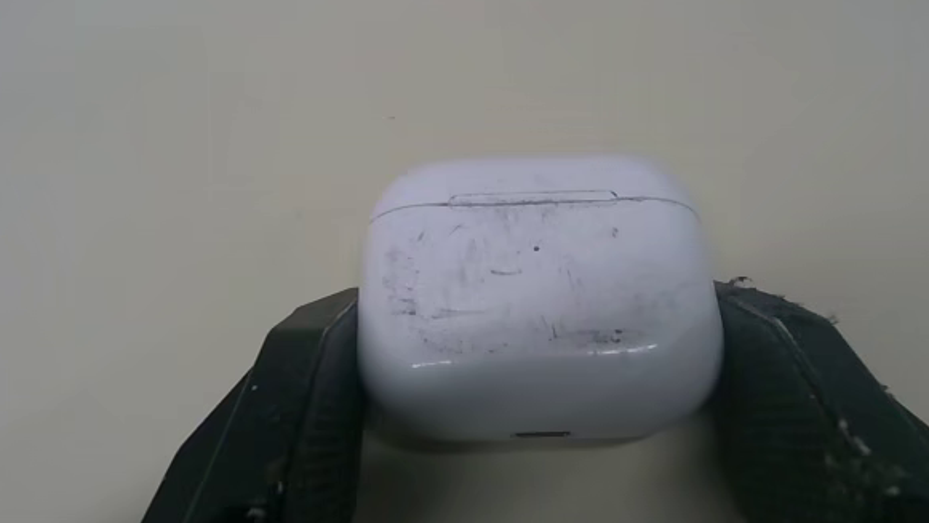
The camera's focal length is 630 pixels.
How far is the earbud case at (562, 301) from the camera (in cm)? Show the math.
Actual span ≈ 4.7 cm
Endpoints: (359, 307), (715, 297)
Span in pixels = √((715 - 359)² + (307 - 297)²) = 356 px
Depth = focal length × actual span / span in pixels = 630 × 4.7 / 356 = 8.3 cm
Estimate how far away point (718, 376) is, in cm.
8.2
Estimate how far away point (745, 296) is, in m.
0.084
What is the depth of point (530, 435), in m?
0.083
